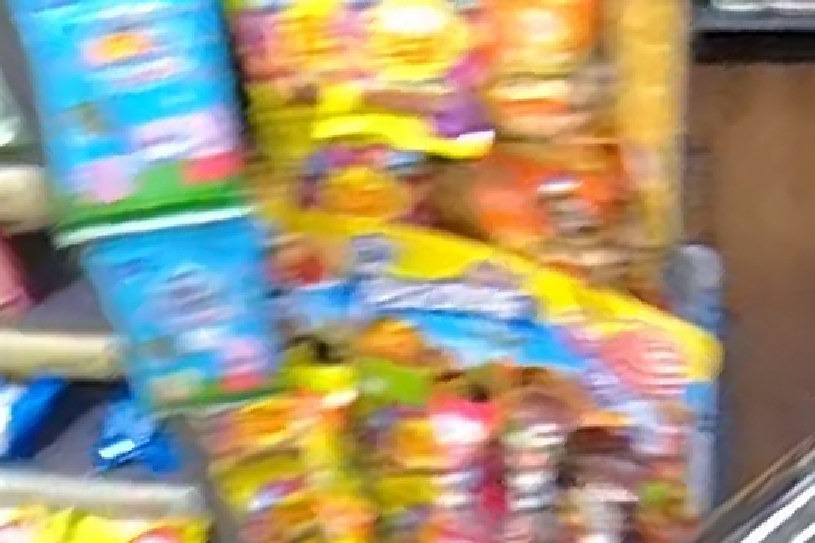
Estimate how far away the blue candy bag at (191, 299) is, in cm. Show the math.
Opposite edges: (163, 216), (201, 404)
Actual size ≈ 11.6 cm
Apparent size = √((201 − 163)² + (404 − 216)²) = 192 px
Focal length ≈ 1180 px
Depth = focal length × actual size ÷ apparent size = 1180 × 11.6 ÷ 192 = 71.3 cm
